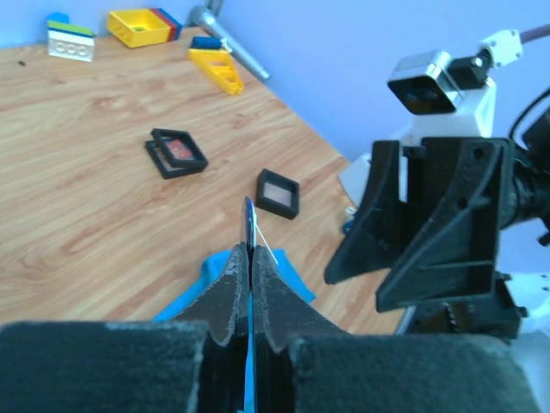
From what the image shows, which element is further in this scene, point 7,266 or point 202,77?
point 202,77

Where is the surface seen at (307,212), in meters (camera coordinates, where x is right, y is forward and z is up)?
(0.053, 0.625, -0.009)

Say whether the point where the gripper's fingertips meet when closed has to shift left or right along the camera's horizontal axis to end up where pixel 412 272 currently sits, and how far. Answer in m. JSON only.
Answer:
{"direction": "right", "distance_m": 0.094}

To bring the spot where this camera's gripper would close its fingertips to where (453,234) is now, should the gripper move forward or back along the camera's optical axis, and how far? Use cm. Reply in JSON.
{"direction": "forward", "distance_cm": 9.2}

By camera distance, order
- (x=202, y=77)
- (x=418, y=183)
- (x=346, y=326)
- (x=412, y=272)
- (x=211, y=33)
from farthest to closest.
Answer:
(x=211, y=33) → (x=202, y=77) → (x=346, y=326) → (x=418, y=183) → (x=412, y=272)

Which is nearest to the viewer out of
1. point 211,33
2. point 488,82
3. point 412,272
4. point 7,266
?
point 412,272

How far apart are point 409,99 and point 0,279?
407mm

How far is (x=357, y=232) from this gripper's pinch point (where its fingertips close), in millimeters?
147

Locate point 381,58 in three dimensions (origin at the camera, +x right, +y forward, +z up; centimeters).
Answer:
(20.4, 72.8, 28.4)

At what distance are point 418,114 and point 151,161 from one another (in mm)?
380

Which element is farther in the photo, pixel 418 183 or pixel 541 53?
pixel 541 53

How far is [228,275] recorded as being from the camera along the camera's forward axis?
0.108 metres

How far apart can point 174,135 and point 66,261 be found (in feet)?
0.807

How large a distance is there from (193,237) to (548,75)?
602 millimetres

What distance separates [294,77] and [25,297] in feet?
2.233

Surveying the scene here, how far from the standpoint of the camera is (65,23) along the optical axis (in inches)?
23.35

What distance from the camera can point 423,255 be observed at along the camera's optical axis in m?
0.233

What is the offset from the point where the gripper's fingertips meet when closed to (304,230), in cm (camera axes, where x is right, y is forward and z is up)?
(5.6, 44.7, -1.9)

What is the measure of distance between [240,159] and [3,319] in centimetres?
40.1

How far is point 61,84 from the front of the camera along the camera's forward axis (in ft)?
1.791

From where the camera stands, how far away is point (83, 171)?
47.1cm

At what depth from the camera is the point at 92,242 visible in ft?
1.377

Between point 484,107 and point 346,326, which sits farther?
point 346,326

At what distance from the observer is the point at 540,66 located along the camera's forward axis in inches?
23.76

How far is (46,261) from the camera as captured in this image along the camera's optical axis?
0.382 meters

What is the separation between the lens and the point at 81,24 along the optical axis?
0.638 m

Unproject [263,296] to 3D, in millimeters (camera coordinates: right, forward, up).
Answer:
(-3, 93, -23)
